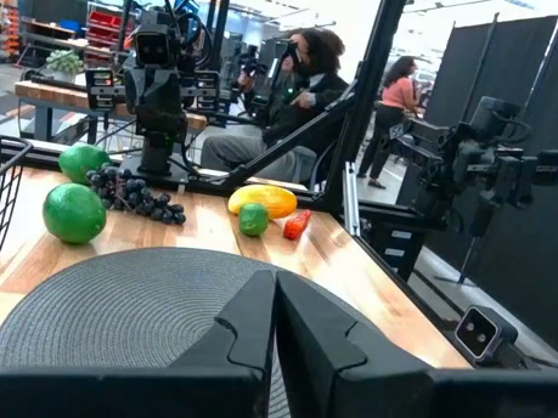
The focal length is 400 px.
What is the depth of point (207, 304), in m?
0.426
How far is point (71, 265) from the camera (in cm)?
44.3
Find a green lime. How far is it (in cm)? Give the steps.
Location: (73, 208)
Edges: (74, 184), (74, 243)
Size in the image = 243 - 184 = 59 px
True size ≈ 7.3 cm
Distance = focal length · true size / size in the image = 400 · 7.3 / 59 = 49.5 cm
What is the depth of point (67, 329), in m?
0.346
